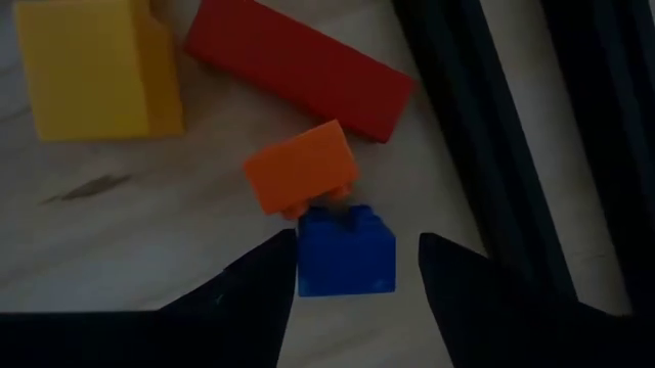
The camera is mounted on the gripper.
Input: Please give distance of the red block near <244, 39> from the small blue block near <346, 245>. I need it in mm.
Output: Estimated: 75 mm.
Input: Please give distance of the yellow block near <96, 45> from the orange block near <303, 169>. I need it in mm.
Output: Estimated: 68 mm.
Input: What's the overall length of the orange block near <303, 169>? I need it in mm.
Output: close to 31 mm
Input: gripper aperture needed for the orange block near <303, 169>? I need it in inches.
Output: 0.7 in
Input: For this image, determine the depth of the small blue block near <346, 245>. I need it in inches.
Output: Estimated at 4.1 in.
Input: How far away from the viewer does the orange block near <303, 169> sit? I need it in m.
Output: 0.100 m, roughly.
